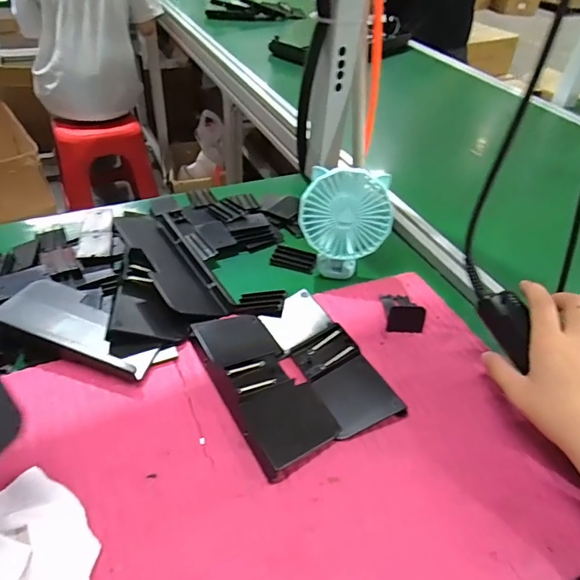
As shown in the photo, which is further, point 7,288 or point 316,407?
point 7,288

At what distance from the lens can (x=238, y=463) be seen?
0.357 metres

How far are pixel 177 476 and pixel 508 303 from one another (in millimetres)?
316

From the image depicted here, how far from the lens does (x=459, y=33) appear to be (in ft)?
5.820

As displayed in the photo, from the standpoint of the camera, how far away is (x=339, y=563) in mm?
310

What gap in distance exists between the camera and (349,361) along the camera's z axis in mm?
419

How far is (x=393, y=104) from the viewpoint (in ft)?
6.024

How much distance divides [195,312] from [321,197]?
18.4 cm

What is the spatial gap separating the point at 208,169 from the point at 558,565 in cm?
166.0

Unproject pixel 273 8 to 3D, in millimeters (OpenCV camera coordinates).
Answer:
(-57, -957, 1529)

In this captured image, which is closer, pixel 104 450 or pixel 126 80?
pixel 104 450

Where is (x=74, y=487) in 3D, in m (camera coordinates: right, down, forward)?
(-0.160, 0.146, 0.333)

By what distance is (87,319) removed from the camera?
1.437ft

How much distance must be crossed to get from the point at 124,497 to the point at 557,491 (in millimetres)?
337

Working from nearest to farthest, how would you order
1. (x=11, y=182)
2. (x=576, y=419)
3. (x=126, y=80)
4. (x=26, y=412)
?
(x=576, y=419) < (x=26, y=412) < (x=11, y=182) < (x=126, y=80)

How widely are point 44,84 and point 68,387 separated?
140.2 cm

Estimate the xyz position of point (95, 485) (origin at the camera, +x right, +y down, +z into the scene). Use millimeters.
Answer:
(-145, 146, 335)

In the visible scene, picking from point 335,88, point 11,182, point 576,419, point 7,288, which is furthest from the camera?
point 11,182

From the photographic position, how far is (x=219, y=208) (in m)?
0.616

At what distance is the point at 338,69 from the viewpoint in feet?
1.970

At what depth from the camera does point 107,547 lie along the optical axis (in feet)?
1.001

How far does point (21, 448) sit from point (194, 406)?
0.135 m
